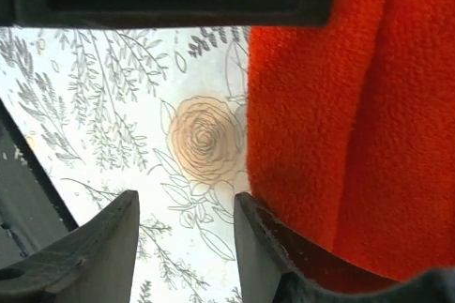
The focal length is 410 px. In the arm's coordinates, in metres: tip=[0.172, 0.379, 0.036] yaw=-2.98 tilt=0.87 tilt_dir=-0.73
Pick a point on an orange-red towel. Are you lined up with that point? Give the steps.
Orange-red towel: pixel (414, 109)
Where the gripper would land, going straight down: (231, 176)
Gap right in the image ≈ 0.067 m
Gap up in the image ≈ 0.036 m
Image right, in the arm's axes = (cos(yaw), sin(yaw)) = (cos(-2.98), sin(-2.98)) = (-0.987, -0.161)
Image up, in the arm's axes = (-sin(yaw), cos(yaw)) = (0.161, -0.987)
Move = gap right × image right + gap up × image up = 0.067 × (-0.987, -0.161) + 0.036 × (0.161, -0.987) = (-0.060, -0.046) m
New position = tip + move = (0.172, 0.379) + (-0.060, -0.046) = (0.112, 0.333) m
Distance to move = √((-0.060)² + (-0.046)²) = 0.076 m
Lined up (within 0.02 m)? 0.076 ≥ 0.02, so no
